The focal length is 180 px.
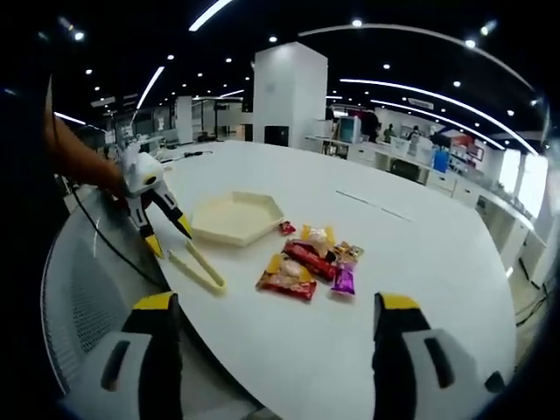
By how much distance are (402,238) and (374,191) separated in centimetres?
32.3

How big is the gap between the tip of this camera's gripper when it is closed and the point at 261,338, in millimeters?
121

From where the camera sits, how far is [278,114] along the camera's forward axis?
2.894m

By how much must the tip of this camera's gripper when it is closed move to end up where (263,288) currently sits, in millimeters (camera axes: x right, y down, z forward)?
(-30, 57, 137)

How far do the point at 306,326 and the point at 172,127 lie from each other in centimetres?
685.3

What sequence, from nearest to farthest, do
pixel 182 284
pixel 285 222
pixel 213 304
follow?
pixel 213 304, pixel 182 284, pixel 285 222

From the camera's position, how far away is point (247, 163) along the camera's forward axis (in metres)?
0.944

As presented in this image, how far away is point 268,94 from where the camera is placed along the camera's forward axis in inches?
113.21

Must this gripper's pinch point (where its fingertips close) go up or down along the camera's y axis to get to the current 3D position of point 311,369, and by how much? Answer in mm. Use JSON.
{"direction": "down", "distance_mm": 122}

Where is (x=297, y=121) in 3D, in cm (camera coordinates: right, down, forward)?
(37.1, -158.9, 282.6)

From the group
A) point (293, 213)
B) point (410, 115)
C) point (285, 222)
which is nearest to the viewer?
point (285, 222)

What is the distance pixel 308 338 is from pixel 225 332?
106mm

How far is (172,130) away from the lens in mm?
4954

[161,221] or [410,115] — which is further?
[410,115]

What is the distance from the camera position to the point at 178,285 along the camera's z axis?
251mm

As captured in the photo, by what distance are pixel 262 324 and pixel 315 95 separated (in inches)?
143.64

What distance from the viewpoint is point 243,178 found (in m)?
0.712

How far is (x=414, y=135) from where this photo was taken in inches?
161.41

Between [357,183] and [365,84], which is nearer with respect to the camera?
[357,183]

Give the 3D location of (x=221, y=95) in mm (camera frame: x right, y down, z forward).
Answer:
(-2013, -4419, 5588)

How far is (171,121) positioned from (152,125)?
2.412 ft

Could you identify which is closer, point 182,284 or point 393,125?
point 182,284

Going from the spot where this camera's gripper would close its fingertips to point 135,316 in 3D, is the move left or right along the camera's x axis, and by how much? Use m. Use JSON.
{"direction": "left", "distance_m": 0.085}

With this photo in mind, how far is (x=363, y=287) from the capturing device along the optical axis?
0.262 m

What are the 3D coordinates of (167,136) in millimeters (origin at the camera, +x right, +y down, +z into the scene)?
(-3588, -2604, 4920)

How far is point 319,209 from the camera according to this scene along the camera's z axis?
19.60 inches

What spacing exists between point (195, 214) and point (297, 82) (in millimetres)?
3092
